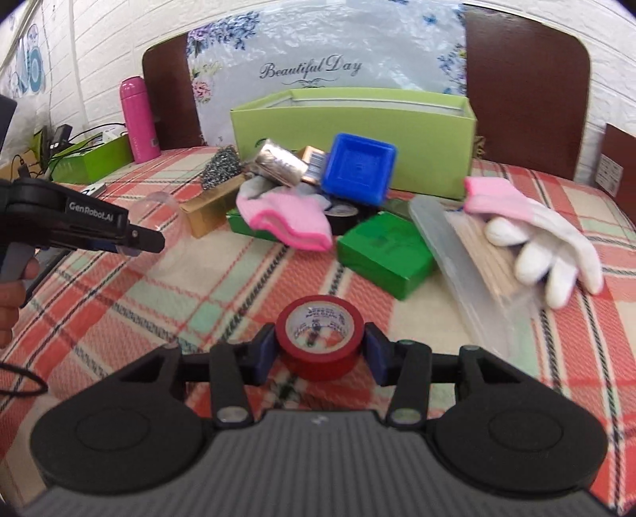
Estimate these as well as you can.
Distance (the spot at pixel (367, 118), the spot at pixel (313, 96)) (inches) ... 8
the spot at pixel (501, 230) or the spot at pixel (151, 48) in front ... spot at pixel (501, 230)
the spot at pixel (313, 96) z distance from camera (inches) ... 17
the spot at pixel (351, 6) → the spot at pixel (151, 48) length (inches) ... 18
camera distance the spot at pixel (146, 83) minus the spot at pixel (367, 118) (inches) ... 9
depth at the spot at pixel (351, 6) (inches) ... 12
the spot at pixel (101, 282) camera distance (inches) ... 9
